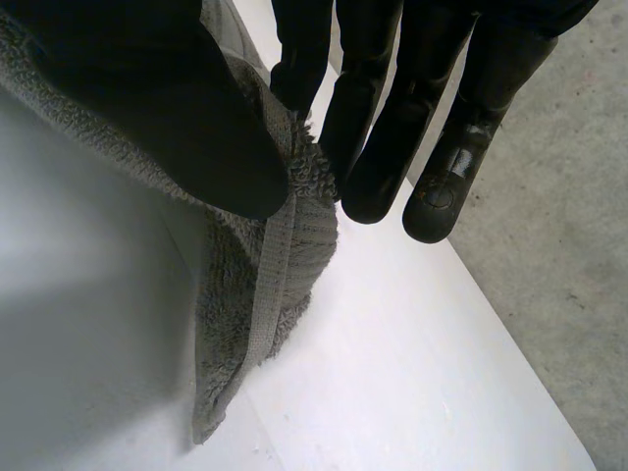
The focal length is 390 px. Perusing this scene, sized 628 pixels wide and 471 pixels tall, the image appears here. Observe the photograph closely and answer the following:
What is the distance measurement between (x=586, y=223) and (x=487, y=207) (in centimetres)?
13.6

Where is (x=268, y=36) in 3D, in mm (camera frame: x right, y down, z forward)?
(-62, -288, 567)

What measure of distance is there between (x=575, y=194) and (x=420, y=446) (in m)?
0.474

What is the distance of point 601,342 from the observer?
558mm

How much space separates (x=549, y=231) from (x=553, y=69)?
0.782 feet

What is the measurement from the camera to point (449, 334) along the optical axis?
1.402 feet

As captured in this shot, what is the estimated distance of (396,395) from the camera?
11.04 inches

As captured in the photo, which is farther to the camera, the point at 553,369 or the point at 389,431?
the point at 553,369

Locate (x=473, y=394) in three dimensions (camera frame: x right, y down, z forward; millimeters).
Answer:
(162, 162, 382)

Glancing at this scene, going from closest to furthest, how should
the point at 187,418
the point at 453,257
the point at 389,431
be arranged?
1. the point at 187,418
2. the point at 389,431
3. the point at 453,257

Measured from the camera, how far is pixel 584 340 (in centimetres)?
56.9

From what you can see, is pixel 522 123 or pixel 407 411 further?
pixel 522 123

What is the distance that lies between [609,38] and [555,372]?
48.7cm

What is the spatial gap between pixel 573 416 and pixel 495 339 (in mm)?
197

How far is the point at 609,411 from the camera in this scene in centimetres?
56.0

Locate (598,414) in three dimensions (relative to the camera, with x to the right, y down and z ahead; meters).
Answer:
(0.426, 0.270, 0.568)

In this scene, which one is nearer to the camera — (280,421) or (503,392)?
(280,421)

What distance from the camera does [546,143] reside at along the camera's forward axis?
574mm

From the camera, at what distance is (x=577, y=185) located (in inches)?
21.96

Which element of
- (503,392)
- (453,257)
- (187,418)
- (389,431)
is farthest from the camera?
(453,257)

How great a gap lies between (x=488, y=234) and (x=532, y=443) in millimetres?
308

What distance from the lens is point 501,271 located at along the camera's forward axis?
61.9 cm

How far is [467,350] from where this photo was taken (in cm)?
43.6
